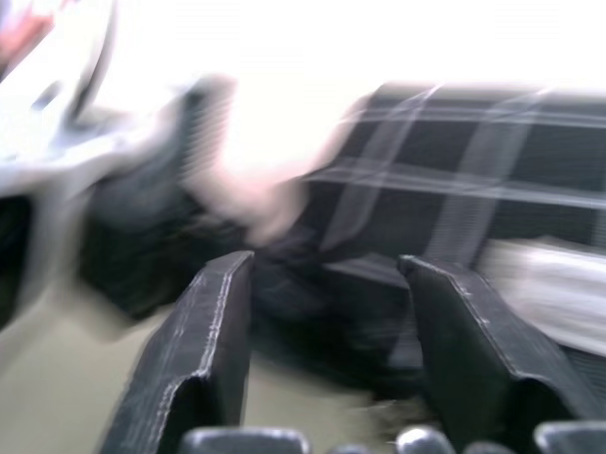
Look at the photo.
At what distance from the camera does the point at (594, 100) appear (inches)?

3.5 in

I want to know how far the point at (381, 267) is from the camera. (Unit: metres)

0.095 m

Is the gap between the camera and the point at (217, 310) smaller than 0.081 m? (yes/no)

yes

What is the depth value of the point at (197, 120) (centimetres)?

12.0 cm

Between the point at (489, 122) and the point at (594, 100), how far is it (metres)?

0.022 m

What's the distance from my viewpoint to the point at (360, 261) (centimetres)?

9.8 cm

